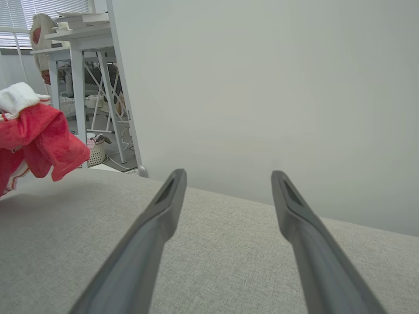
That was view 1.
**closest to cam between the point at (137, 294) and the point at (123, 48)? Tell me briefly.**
Looks like the point at (137, 294).

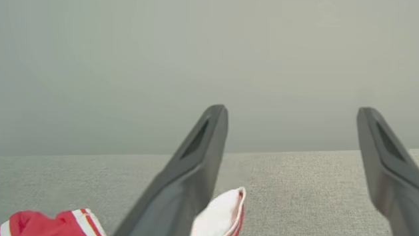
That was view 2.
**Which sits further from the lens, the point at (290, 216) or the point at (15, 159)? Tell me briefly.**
The point at (15, 159) is further.

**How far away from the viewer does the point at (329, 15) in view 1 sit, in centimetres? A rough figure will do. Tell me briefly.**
I'd say 38cm.

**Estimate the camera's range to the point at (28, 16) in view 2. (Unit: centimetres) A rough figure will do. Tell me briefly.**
The point at (28, 16) in view 2 sits about 66cm away.

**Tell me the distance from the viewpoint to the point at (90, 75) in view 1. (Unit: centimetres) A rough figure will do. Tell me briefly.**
Its depth is about 222cm.

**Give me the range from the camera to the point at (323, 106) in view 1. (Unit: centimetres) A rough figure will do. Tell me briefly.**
44cm.

